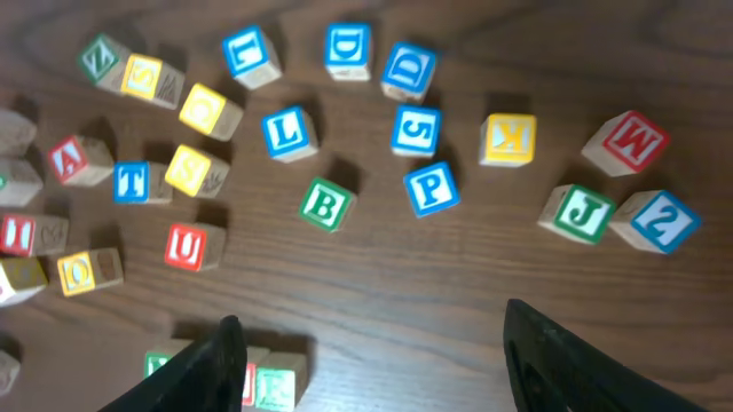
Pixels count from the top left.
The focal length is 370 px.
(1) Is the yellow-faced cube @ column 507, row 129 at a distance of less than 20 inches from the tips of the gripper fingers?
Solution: yes
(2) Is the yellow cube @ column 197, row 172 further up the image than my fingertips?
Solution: Yes.
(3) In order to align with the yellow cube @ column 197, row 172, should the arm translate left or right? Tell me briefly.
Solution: From what I can see, left.
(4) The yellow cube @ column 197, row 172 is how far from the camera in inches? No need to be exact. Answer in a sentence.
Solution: Its depth is about 11 inches.
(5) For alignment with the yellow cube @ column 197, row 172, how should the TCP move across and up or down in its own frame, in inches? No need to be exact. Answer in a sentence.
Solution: You'd move 5 inches to the left and 1 inch down.
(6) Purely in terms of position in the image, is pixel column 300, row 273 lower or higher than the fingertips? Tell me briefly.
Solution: Pixel column 300, row 273 is higher in the image.
